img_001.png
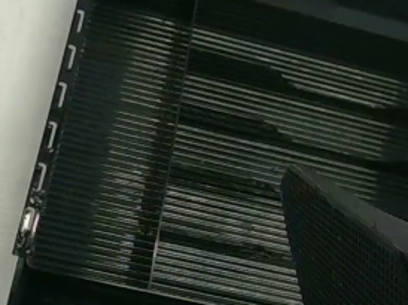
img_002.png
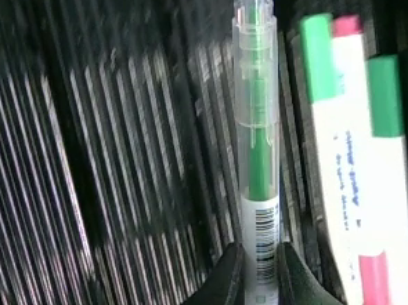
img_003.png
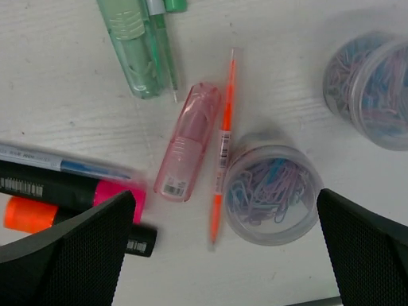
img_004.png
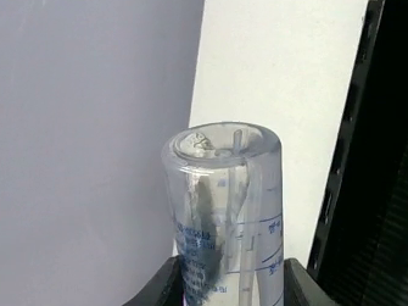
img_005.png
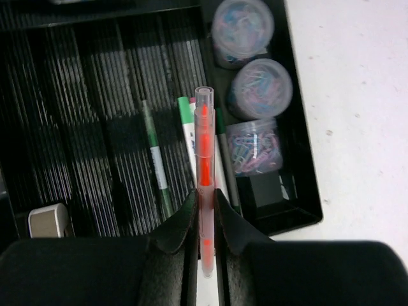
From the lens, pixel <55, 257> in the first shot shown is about 360 mm away.
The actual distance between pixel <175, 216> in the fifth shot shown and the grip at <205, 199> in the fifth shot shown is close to 39 mm.
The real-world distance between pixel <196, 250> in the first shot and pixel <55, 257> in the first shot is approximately 92 mm.
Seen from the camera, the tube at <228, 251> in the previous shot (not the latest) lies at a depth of 127 mm.
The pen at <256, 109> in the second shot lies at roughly 131 mm from the camera.
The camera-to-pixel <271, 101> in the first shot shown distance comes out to 438 mm.
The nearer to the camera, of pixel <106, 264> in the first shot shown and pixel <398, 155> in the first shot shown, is pixel <106, 264> in the first shot shown.
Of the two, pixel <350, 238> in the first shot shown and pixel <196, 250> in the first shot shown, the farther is pixel <196, 250> in the first shot shown.
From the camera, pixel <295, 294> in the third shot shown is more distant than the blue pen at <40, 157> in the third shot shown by 52 mm.
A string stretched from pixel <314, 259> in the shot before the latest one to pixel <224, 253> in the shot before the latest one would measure 133 mm.
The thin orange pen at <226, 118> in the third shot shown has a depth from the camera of 204 mm.
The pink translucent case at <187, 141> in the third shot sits 206 mm from the camera.
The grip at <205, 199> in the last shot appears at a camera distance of 136 mm.
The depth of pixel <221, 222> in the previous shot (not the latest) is 123 mm.
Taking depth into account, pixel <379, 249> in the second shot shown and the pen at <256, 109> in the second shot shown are 108 mm apart.
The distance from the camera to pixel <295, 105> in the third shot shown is 205 mm.
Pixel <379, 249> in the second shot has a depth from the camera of 209 mm.
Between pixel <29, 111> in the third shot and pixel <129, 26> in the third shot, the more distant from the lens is pixel <29, 111> in the third shot.
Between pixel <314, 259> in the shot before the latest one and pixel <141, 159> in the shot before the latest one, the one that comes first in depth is pixel <314, 259> in the shot before the latest one.
